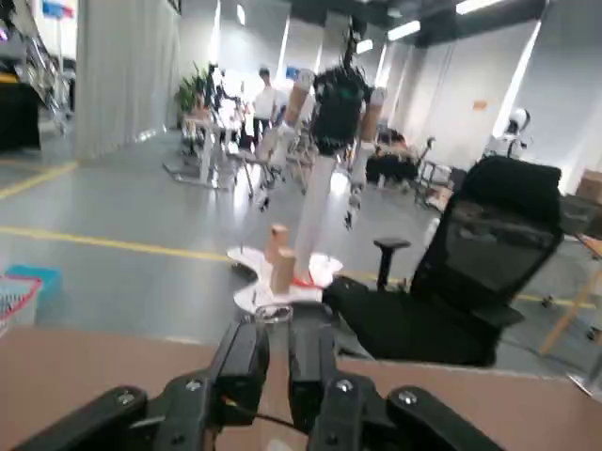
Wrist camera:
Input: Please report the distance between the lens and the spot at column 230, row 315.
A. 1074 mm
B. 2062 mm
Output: B
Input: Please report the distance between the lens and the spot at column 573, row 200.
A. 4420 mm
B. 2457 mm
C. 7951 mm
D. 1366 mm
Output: B
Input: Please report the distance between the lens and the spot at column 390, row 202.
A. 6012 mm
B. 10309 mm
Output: A
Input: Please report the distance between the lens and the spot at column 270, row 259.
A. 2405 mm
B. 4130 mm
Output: A
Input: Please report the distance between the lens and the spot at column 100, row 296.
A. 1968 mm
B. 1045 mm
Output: A
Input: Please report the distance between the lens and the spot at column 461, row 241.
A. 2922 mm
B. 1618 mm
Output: B
